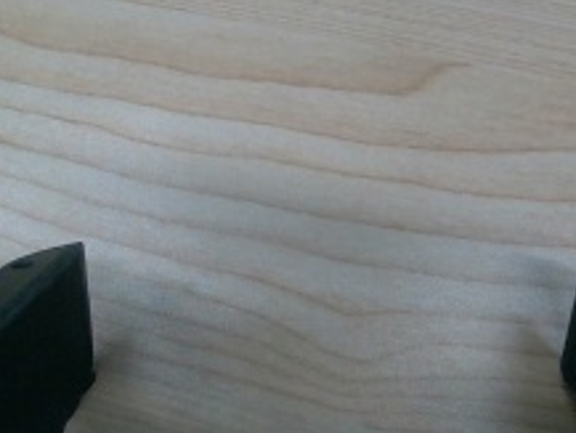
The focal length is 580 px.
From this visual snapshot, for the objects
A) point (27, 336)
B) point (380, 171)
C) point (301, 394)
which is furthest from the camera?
point (380, 171)

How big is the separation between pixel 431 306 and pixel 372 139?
3.9cm

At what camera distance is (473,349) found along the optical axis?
0.102 meters

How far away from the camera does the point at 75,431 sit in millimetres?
93

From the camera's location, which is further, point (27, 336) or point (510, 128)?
point (510, 128)

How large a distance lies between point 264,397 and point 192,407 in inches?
0.48

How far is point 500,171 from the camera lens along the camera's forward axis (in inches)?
4.79

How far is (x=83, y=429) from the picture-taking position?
0.305 feet

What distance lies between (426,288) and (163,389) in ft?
0.168

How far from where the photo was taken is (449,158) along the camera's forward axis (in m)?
0.123

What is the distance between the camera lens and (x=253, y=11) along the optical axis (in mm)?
144

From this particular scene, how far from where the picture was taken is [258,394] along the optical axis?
0.097 meters

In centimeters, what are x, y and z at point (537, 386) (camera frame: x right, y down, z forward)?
(4.3, 2.9, 9.9)

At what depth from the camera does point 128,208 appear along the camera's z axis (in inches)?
4.53

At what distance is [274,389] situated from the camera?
97mm

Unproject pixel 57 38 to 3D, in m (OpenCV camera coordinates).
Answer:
(-0.055, -0.043, 0.139)

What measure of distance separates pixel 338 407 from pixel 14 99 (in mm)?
97

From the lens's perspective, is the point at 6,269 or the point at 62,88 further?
the point at 62,88

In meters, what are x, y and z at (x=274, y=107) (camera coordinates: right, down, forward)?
(-0.003, -0.024, 0.129)

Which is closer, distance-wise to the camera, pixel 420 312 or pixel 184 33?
pixel 420 312

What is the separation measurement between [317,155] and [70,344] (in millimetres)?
64

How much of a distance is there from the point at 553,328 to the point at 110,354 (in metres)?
0.080

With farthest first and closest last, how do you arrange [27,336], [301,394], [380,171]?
1. [380,171]
2. [301,394]
3. [27,336]
